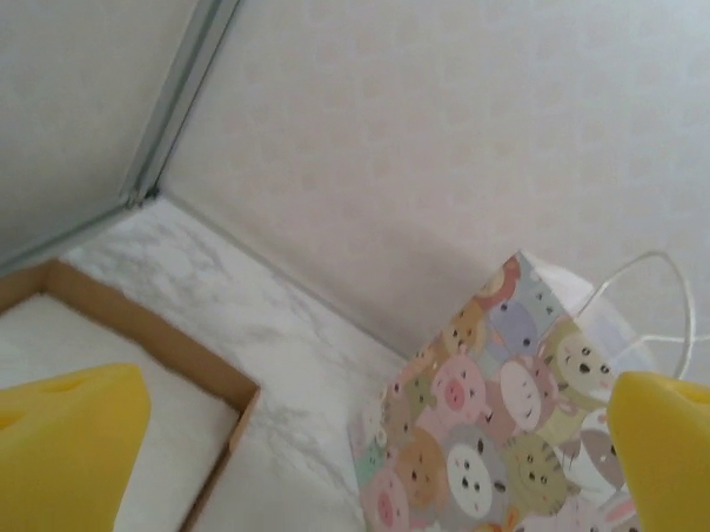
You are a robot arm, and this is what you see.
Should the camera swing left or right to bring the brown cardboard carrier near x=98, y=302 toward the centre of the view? left
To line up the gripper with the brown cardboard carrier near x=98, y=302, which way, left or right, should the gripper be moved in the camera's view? left
